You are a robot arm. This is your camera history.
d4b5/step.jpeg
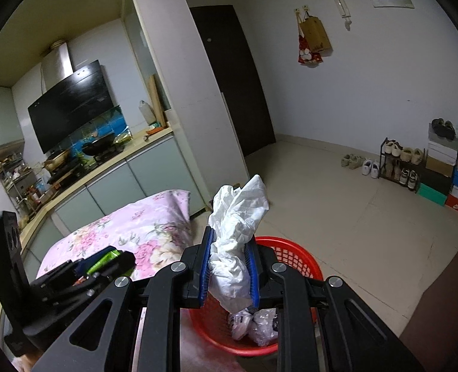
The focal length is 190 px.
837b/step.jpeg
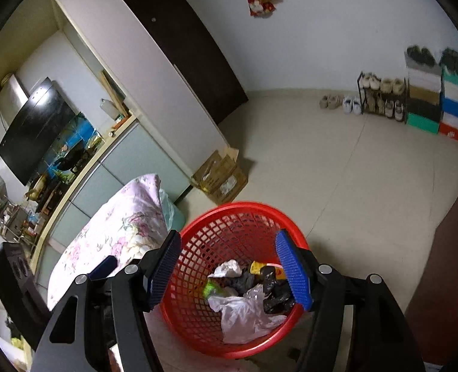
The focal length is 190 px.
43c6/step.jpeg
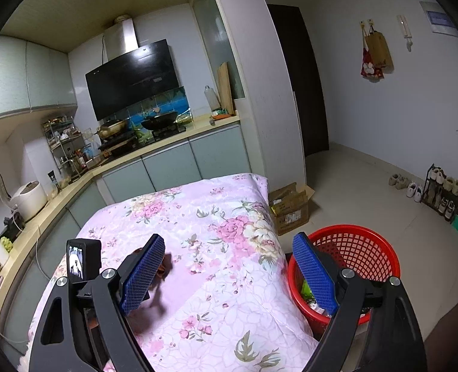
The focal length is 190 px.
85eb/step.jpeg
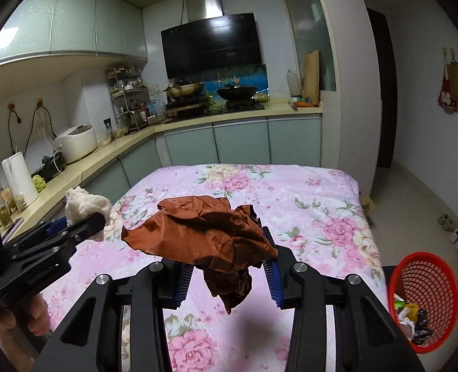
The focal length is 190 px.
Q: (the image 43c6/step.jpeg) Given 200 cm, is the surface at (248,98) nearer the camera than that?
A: Yes
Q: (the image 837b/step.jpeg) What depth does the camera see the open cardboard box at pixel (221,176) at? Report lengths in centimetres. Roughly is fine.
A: 112 cm
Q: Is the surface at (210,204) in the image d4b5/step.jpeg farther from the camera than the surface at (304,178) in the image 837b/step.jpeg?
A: Yes
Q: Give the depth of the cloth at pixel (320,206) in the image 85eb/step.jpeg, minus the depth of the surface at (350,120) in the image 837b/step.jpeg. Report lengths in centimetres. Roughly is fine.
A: -78 cm
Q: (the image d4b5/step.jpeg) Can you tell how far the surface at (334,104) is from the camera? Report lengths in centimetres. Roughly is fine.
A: 147 cm
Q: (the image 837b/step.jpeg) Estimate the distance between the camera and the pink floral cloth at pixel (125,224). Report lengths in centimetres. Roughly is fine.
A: 35 cm
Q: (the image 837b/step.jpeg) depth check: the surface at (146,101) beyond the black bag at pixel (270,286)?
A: Yes
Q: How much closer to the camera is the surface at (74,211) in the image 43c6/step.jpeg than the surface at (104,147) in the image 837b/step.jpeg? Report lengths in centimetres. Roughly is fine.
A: 19 cm
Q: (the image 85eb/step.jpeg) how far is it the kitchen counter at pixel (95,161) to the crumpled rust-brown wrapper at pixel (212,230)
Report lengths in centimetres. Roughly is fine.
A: 88 cm
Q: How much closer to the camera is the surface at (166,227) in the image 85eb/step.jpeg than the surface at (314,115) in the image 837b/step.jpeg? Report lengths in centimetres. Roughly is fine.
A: 132 cm
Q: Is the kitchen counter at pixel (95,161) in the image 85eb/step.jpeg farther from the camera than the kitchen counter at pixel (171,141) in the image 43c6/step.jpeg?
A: No
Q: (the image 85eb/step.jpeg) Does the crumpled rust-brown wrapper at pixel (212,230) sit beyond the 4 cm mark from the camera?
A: Yes
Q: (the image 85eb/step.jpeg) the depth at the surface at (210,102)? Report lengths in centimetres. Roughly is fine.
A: 162 cm
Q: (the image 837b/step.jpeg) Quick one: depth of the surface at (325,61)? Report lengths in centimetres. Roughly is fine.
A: 119 cm
